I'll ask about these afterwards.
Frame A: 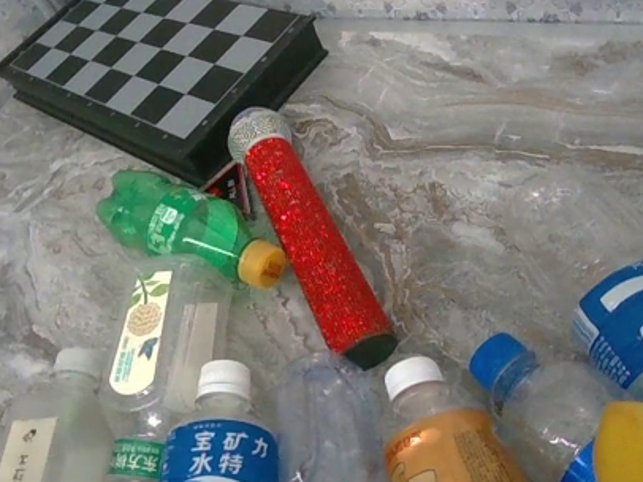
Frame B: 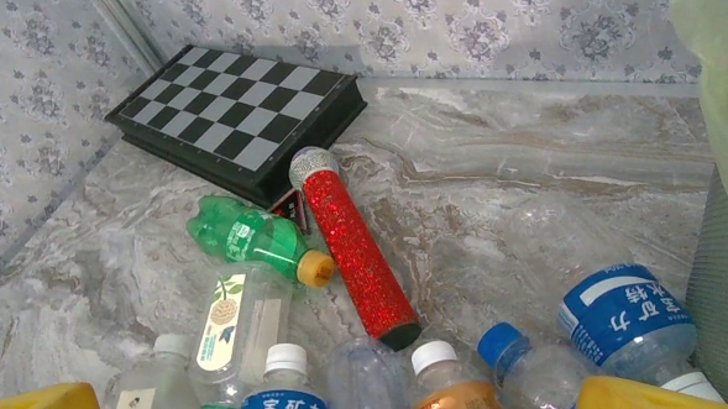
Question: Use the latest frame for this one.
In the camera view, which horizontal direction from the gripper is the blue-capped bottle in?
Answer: Right

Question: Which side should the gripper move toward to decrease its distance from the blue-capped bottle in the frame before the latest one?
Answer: Right

